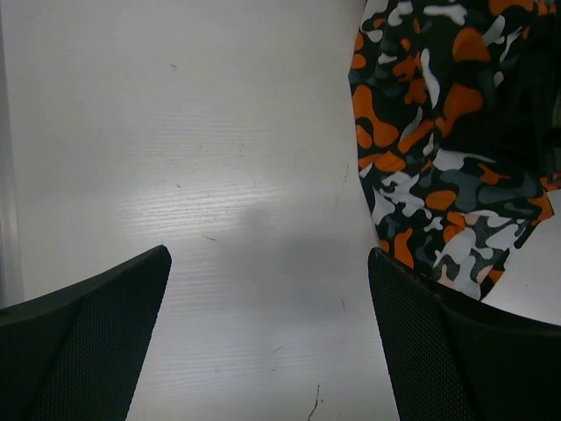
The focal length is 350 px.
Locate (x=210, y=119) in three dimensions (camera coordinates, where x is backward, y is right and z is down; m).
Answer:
(-0.332, -0.067, -0.091)

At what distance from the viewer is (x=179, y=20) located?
1.085ft

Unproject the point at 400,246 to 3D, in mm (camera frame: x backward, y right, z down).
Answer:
(-329, 114, 32)

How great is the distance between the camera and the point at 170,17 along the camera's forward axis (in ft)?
1.083

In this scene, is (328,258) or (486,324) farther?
(328,258)

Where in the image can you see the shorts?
(445, 153)

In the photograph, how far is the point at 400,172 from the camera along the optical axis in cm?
30.9

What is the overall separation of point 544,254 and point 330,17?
336mm

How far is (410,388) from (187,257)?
26.3 cm

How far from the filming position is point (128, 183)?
325 mm

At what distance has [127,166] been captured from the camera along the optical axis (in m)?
0.325

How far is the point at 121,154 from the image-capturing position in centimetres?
32.4

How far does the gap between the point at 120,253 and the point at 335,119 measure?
0.244 metres

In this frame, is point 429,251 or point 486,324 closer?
point 486,324

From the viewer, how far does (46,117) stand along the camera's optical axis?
0.319 meters

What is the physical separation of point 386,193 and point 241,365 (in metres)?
0.215

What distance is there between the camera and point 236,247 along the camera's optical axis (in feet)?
1.093
